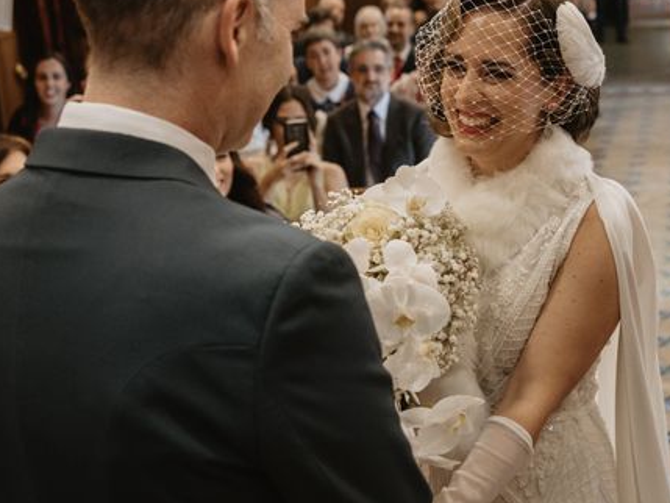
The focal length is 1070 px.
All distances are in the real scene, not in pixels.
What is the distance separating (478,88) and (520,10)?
0.53 ft

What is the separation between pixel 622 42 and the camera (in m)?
17.4

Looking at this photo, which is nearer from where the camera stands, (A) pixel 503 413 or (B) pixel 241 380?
(B) pixel 241 380

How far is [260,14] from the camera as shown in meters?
1.12

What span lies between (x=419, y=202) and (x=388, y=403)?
748 mm

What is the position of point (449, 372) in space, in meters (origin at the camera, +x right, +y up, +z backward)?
(0.20, -0.21, -1.87)

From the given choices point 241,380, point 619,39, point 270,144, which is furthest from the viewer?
point 619,39

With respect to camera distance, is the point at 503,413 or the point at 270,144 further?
the point at 270,144

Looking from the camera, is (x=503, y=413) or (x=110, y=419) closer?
(x=110, y=419)

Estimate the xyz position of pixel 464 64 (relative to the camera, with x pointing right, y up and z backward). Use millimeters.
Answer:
(237, 341, -1947)

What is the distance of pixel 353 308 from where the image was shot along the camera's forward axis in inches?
42.2

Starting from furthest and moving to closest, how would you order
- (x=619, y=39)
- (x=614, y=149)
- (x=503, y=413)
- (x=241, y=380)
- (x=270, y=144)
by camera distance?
1. (x=619, y=39)
2. (x=614, y=149)
3. (x=270, y=144)
4. (x=503, y=413)
5. (x=241, y=380)

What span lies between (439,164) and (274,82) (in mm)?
962

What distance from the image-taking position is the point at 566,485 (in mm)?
2019

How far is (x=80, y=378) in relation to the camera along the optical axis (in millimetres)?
1038

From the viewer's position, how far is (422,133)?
206 inches

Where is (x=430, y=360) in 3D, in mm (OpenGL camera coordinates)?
(150, -171, -1690)

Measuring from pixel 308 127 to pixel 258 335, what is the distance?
149 inches

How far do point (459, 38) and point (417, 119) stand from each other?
3318mm

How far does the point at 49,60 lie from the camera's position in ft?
20.1

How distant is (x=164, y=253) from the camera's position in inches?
40.3

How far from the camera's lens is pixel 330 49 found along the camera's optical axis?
643 cm

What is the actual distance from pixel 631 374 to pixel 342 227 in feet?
2.11
